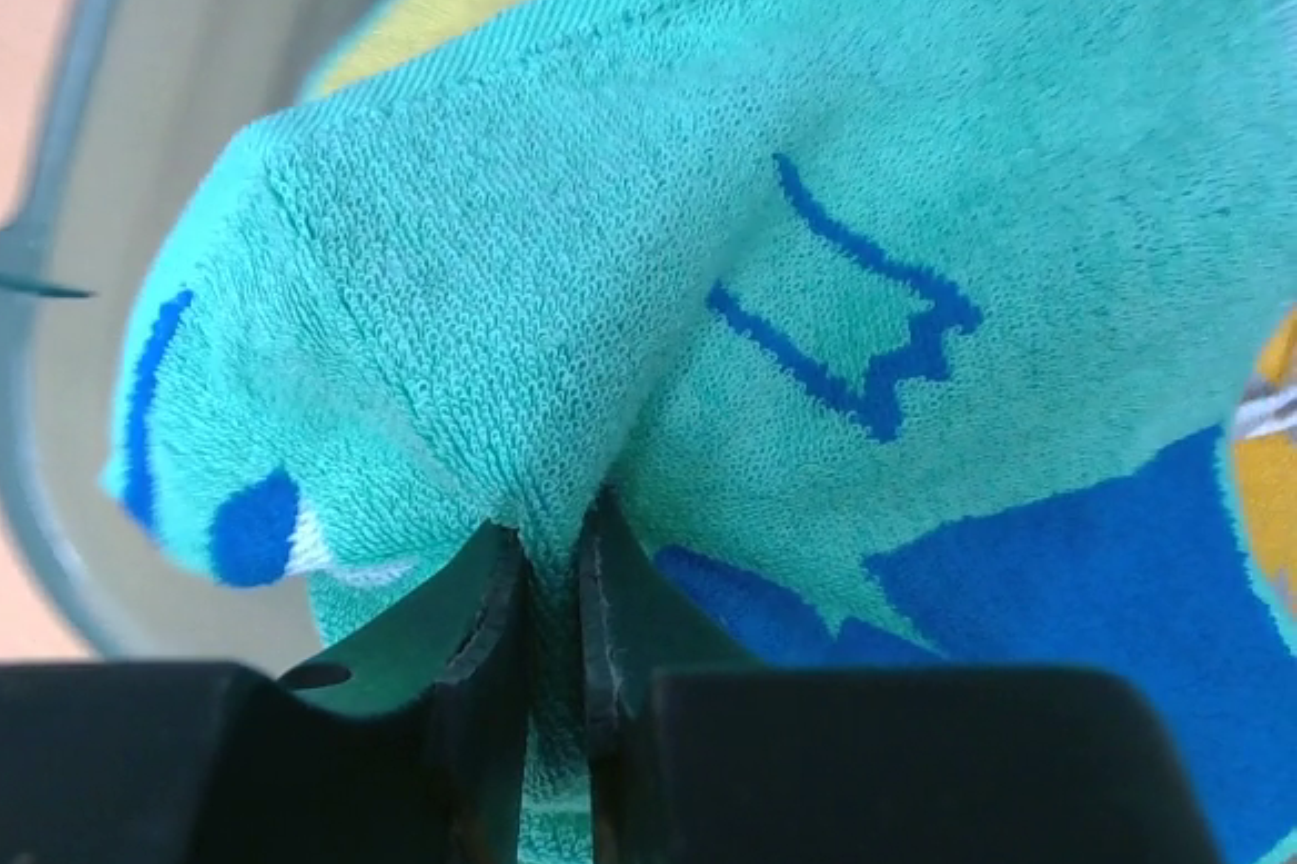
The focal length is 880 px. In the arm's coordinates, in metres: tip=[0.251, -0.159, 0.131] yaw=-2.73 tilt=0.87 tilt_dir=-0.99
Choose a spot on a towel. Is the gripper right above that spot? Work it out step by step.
Towel: pixel (820, 234)
Spot straight below the gripper: (648, 455)
Error right in the image ≈ 0.044 m
Error up in the image ≈ 0.048 m
Image right, in the arm's axes = (cos(yaw), sin(yaw)) = (cos(-2.73), sin(-2.73)) = (-0.916, -0.400)
Image up, in the arm's axes = (-sin(yaw), cos(yaw)) = (0.400, -0.916)
Move = error right × image right + error up × image up = 0.044 × (-0.916, -0.400) + 0.048 × (0.400, -0.916) = (-0.021, -0.062) m
Target = tip + move = (0.251, -0.159) + (-0.021, -0.062) = (0.230, -0.221) m
Distance to move = √((-0.021)² + (-0.062)²) = 0.065 m
Lined up (within 0.02 m)? 0.065 ≥ 0.02, so no
